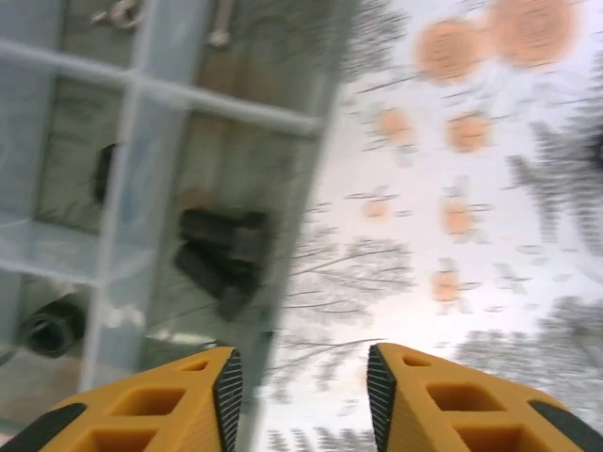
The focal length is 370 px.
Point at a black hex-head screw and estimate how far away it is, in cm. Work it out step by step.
Pixel: (241, 237)
Endpoints: (180, 234), (267, 238)
Apparent span = sqrt((267 - 180)**2 + (238 - 234)**2) = 87 px
True span ~ 4.1 cm
Distance from the camera = focal length * true span / apparent span = 370 * 4.1 / 87 = 17.4 cm
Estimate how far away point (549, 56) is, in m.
0.17
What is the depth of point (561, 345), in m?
0.20
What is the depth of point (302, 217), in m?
0.19
